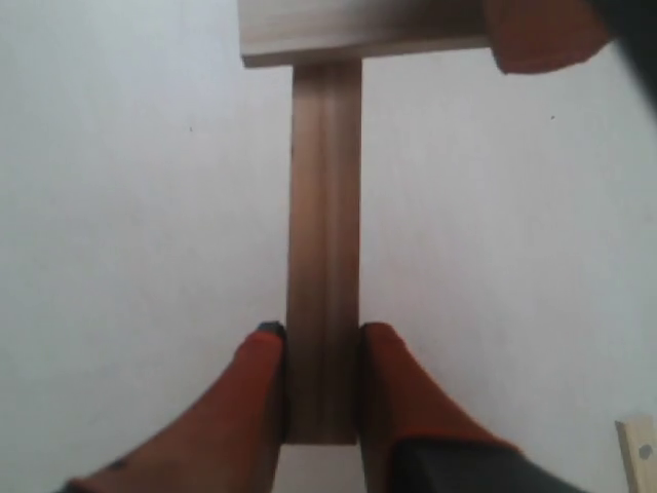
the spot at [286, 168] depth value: 24.5 cm
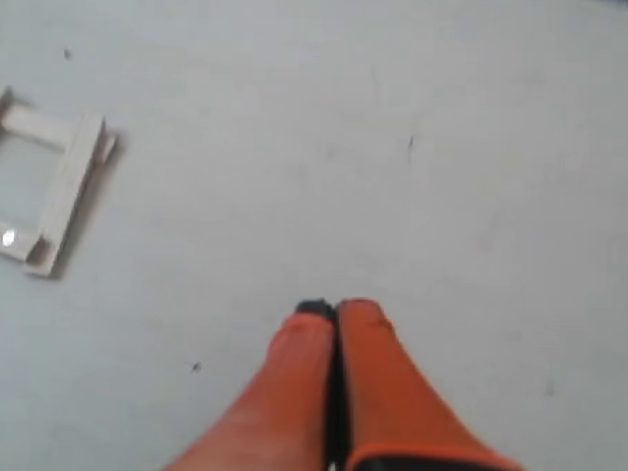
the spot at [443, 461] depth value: 7.3 cm
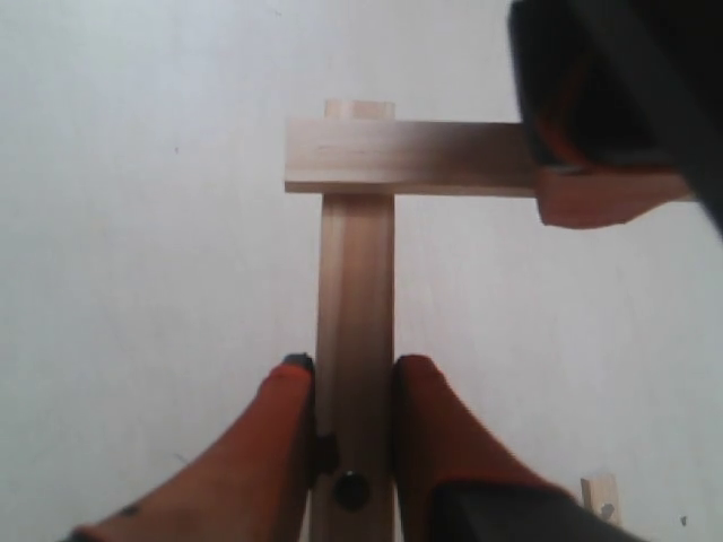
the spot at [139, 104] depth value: 23.9 cm
